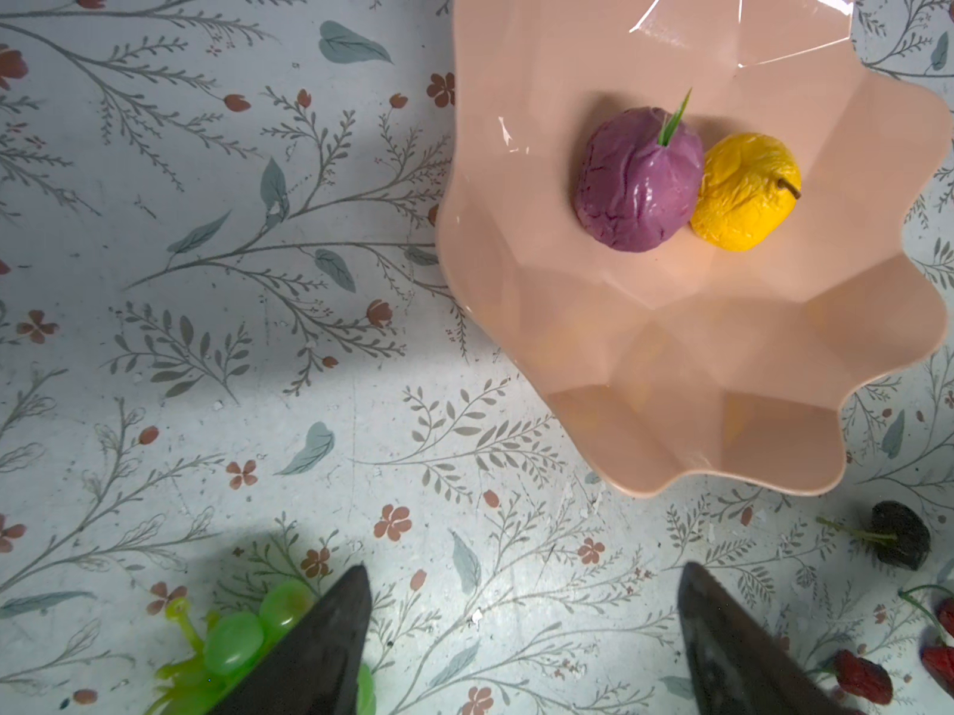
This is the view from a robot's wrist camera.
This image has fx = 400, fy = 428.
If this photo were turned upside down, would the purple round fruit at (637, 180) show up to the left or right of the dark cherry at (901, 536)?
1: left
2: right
2
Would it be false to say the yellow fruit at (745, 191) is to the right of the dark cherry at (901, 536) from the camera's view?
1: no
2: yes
2
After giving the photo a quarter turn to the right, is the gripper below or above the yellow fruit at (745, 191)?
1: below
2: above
2
